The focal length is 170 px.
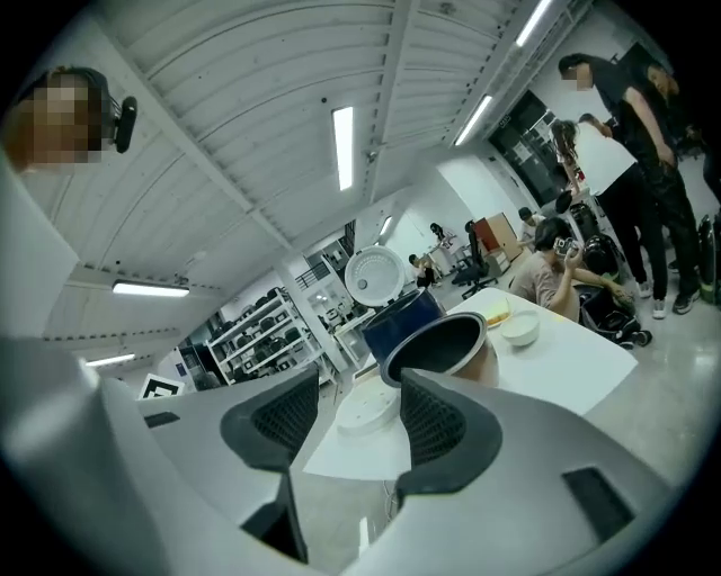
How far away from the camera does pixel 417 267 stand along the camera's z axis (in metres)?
3.41

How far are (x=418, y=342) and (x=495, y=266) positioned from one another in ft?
9.73

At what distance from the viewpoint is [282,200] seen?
228.4 cm

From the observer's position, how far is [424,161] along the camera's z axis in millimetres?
2921

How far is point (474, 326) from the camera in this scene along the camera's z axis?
0.30 metres

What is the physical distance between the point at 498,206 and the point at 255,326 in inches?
220.42

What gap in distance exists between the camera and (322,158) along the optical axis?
6.467ft

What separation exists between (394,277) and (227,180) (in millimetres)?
1829

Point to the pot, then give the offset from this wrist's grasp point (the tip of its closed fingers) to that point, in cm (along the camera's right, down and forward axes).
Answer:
(445, 351), offset (22.1, 11.0, 26.6)

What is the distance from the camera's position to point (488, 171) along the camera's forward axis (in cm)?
284.8

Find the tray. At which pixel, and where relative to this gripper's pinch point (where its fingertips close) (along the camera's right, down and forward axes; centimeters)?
(366, 411), offset (3.4, 32.5, 33.4)

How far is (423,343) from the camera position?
404mm

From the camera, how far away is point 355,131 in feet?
5.87

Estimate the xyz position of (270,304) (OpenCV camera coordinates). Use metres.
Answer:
(-1.570, 0.352, 2.889)

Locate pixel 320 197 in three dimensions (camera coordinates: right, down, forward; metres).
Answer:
(-0.651, -1.544, 2.773)

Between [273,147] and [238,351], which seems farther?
[238,351]

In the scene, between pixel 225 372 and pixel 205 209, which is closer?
pixel 205 209

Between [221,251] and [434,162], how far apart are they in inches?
167.79

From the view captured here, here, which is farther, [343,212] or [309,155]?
[343,212]
